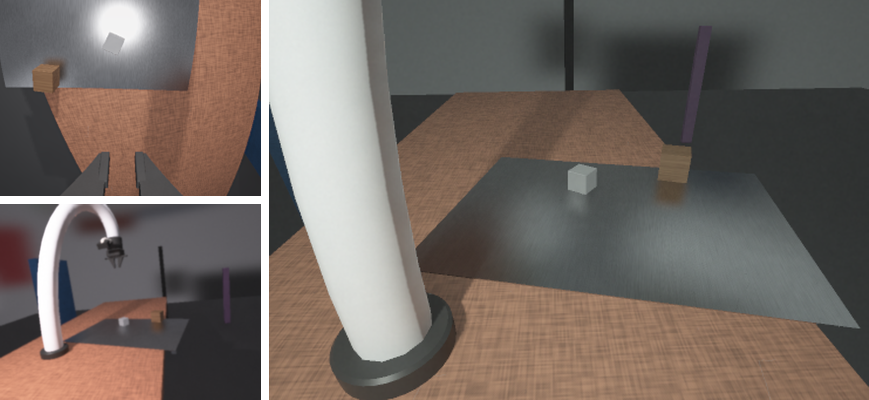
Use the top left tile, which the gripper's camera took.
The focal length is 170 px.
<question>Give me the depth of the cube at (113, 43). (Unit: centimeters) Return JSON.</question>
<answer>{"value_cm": 30.2}</answer>
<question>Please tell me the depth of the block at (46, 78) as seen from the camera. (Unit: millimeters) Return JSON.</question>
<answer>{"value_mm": 310}</answer>
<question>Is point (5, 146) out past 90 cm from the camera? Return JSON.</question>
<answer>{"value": true}</answer>
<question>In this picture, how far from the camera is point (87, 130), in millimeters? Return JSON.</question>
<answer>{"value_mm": 427}</answer>
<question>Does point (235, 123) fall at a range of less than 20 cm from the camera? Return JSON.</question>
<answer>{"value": false}</answer>
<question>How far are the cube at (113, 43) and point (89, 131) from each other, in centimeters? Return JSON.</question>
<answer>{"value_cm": 23.5}</answer>
